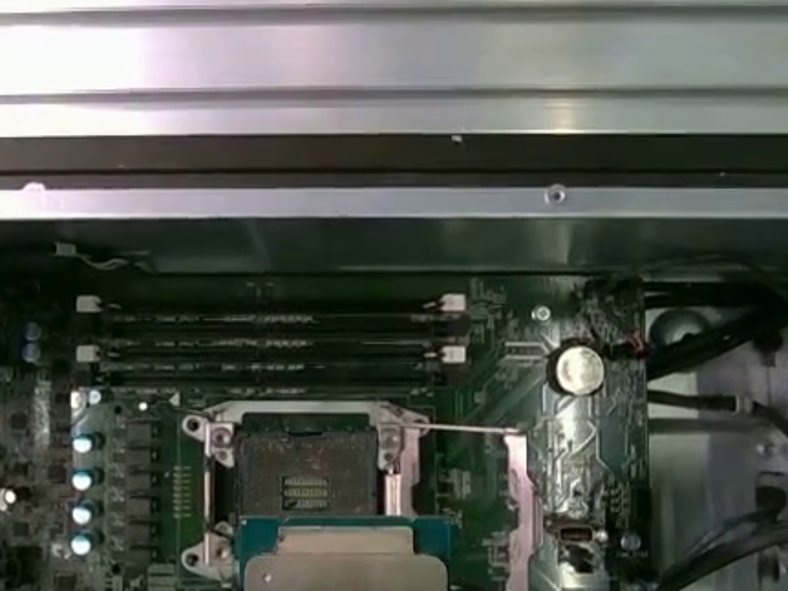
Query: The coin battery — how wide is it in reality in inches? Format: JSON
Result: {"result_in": 0.9}
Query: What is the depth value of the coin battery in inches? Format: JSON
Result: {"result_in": 11.7}
